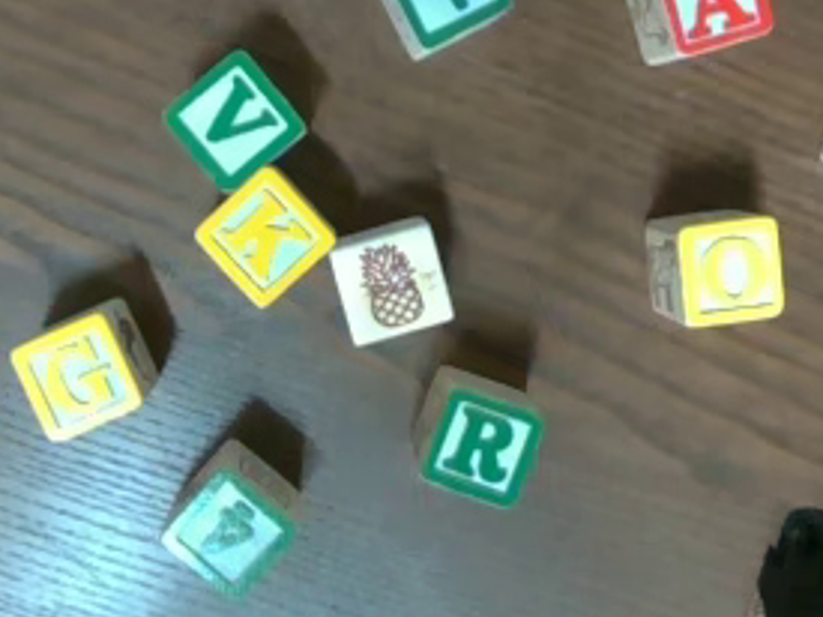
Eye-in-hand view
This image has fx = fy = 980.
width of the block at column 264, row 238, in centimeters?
My estimate is 3.0 centimeters.
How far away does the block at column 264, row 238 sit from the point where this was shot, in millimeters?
About 279 millimeters from the camera.
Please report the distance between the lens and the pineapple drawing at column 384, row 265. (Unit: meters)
Roughly 0.280 meters.
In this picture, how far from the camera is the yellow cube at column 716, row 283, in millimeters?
Looks like 284 millimeters.
